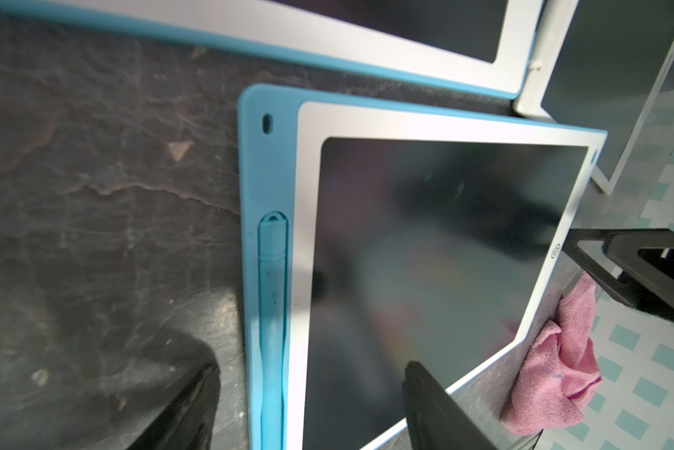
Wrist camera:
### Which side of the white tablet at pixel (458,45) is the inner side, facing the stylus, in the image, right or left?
Left

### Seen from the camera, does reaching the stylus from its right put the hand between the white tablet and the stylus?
Yes

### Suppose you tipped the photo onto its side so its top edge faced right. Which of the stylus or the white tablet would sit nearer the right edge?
The white tablet

